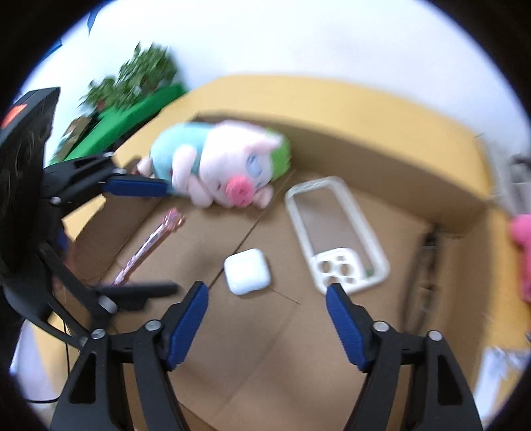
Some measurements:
Is the white earbud case @ (247, 271) broader than 20 mm? Return a boolean.
=> True
which direction does the pink pen @ (149, 245) need to be dragged to reach the cardboard box @ (382, 172), right or left?
=> right
Moving the cardboard box @ (382, 172) toward the white earbud case @ (247, 271): is that a move to the left or to the right in this view?
=> left
Considering only the image's vertical axis, to reach the plush pig @ (226, 169), which way does the white earbud case @ (247, 271) need to move?
=> up
What horizontal direction, left or right, takes the cardboard box @ (382, 172) to the plush pig @ (226, 169) in this picture?
=> left
